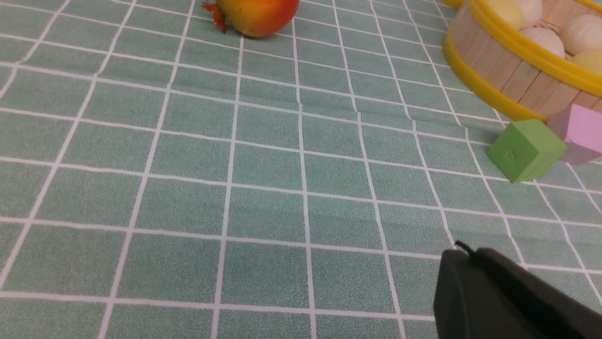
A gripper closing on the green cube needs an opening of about 46 millimeters.
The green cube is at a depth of 302 millimeters.
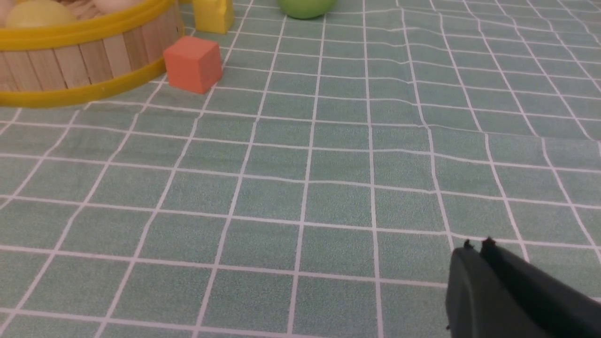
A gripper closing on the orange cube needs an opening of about 53 millimeters.
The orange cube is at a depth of 370 millimeters.
